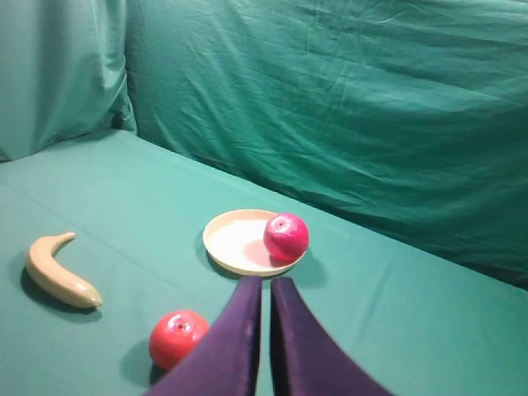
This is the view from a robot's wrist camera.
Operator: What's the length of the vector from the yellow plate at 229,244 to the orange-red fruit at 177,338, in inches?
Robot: ~10.2 inches
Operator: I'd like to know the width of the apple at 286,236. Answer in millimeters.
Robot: ~76 millimeters
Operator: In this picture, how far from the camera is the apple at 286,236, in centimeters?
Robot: ~66.1 centimeters
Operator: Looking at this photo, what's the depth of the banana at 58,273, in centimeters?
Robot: ~58.7 centimeters
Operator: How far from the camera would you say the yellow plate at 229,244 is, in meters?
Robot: ~0.729 meters
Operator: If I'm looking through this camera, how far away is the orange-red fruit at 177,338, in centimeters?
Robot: ~48.4 centimeters
